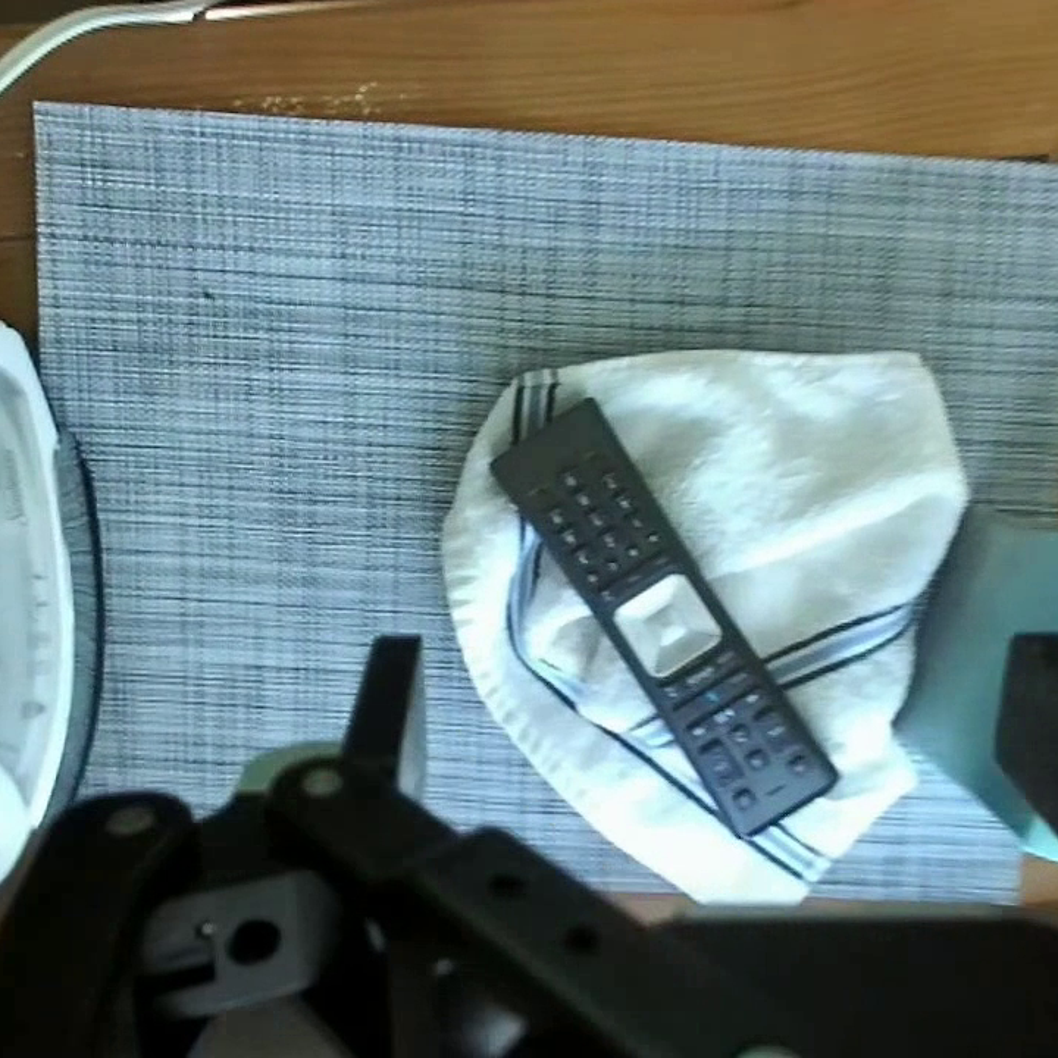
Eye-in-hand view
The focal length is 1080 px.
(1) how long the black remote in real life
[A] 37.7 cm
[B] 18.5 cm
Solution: B
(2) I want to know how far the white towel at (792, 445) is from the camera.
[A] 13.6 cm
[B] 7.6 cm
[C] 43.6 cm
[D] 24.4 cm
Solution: C
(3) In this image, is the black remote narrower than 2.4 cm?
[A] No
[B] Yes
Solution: A
